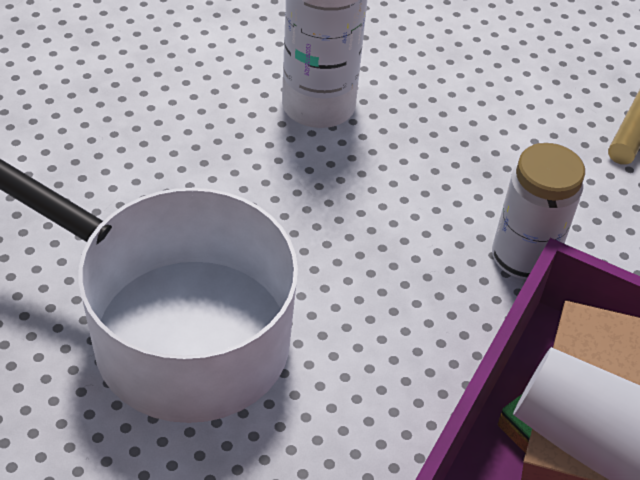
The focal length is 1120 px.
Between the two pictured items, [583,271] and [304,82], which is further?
[304,82]

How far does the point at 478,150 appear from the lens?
3.638 feet

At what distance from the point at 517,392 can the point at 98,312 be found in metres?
0.35

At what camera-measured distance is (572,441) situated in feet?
2.56

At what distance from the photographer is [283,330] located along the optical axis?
87.3 centimetres

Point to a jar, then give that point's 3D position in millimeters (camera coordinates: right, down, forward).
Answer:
[537, 206], at (180, -28, 927)

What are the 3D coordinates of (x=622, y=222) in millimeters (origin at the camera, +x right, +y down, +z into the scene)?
(286, -17, 1058)

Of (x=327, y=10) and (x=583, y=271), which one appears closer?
(x=583, y=271)

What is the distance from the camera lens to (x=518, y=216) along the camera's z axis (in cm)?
94.8

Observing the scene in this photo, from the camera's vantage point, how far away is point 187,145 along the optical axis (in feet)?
3.58

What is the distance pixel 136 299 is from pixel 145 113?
0.23m

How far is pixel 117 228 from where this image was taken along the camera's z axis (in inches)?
36.07

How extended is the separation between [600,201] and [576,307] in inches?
9.33

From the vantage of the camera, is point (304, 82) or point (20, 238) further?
point (304, 82)

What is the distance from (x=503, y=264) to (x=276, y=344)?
24.2cm

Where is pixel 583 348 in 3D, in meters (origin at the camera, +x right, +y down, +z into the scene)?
(0.199, 0.082, 0.844)

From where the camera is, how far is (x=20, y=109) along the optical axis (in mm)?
1110

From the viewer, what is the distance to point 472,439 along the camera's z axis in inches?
35.19
